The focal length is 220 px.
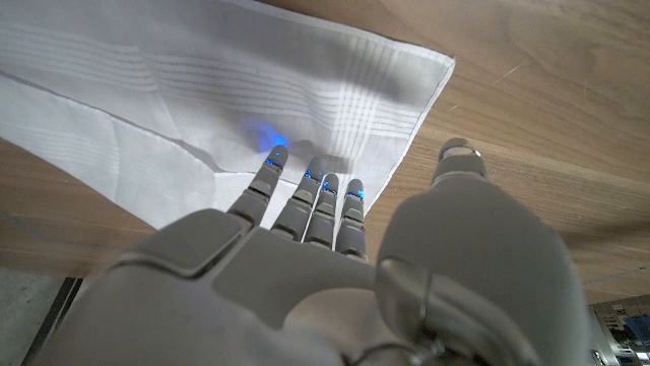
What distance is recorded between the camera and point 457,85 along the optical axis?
157mm

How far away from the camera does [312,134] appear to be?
19.0cm

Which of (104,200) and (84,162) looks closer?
(84,162)

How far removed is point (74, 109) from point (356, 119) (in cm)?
22.3

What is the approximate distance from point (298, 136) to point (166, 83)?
10.0 centimetres

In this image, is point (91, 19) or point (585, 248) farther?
point (585, 248)

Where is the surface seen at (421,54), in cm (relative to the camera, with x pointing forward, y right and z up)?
(14.0, 6.3, 7.7)

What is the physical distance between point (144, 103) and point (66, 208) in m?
0.244

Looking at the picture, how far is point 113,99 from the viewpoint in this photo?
0.559ft

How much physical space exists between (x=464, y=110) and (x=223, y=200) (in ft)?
0.795

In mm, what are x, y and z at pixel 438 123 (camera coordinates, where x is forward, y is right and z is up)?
(181, 94, 48)

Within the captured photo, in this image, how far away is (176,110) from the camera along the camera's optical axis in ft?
0.580

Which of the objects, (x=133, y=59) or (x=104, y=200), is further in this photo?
(x=104, y=200)

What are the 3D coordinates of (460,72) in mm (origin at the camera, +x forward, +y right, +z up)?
(149, 93, 71)

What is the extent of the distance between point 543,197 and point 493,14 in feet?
0.742

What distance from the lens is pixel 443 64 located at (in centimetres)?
14.5

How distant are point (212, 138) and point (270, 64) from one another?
8.6 cm

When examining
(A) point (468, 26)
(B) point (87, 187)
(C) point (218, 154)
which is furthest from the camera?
(B) point (87, 187)

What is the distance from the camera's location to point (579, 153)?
0.203 m

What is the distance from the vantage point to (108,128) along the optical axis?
0.192 metres

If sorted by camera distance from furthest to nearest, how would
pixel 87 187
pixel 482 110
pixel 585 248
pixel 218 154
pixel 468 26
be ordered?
1. pixel 585 248
2. pixel 87 187
3. pixel 218 154
4. pixel 482 110
5. pixel 468 26

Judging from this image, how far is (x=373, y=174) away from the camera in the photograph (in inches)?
8.79

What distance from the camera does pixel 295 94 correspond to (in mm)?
163
